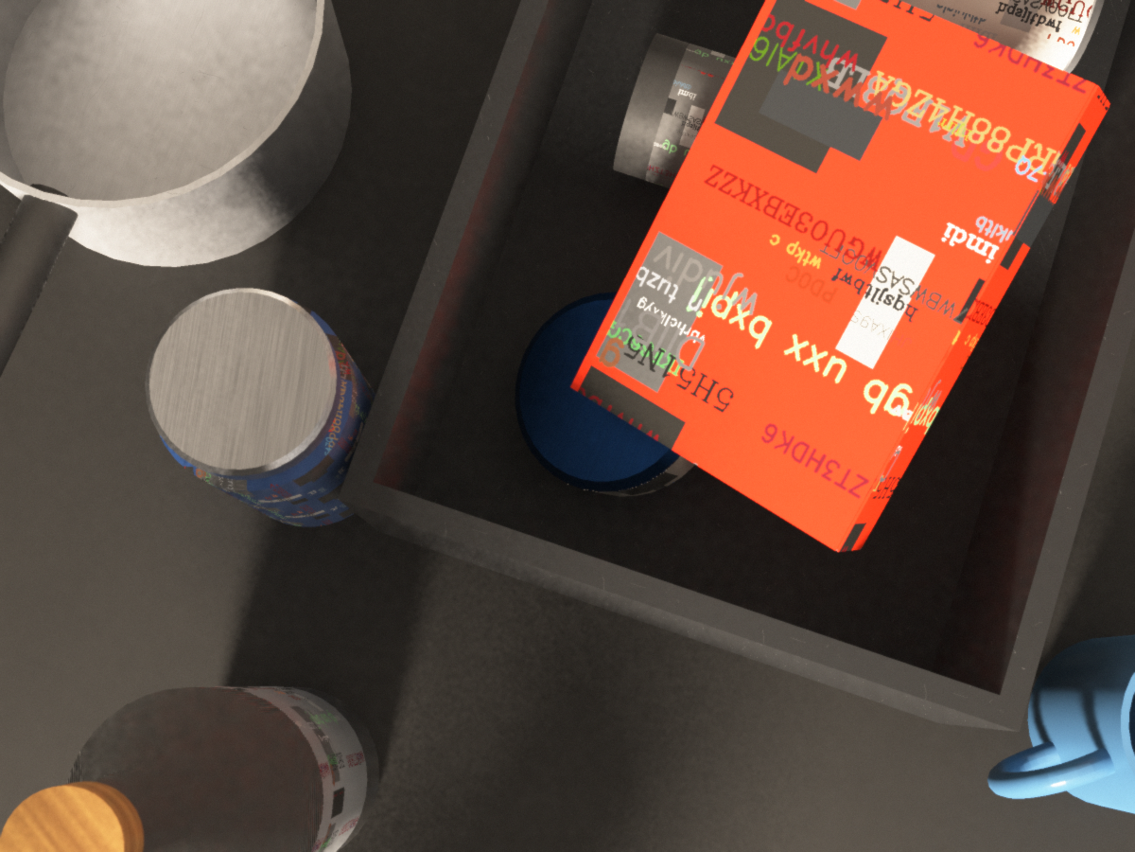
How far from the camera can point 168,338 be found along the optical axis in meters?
0.534

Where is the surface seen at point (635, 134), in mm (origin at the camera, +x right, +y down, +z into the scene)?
(29, -124, 648)

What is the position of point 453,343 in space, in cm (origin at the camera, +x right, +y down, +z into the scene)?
(-4.8, -3.5, 64.0)

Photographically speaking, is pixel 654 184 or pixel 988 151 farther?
pixel 654 184

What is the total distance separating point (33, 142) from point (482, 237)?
23.3cm

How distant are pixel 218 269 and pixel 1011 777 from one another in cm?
40.6

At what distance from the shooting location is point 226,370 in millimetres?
532

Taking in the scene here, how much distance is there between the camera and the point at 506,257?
0.694 m

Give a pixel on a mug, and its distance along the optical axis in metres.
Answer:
(1079, 725), 0.593 metres

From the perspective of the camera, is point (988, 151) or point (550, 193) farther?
point (550, 193)

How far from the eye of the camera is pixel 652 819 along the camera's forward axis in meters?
0.654

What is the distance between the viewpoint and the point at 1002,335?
0.687 meters

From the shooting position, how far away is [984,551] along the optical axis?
64.0 cm

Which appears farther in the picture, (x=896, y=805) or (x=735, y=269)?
(x=896, y=805)

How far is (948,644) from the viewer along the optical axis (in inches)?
25.52

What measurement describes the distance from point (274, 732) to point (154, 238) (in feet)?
0.855

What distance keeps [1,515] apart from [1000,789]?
44.2 centimetres

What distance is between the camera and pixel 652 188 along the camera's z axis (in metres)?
0.699
